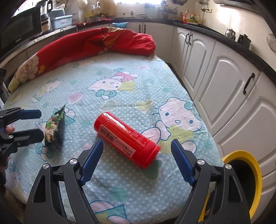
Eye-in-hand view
The width of the red canister @ (126, 139) is 0.033 m.
The real-world distance between the bed @ (120, 72) and the red canister @ (126, 139) is approximately 0.204 m.
In this image, the depth of the bed @ (120, 72) is roughly 0.266 m.
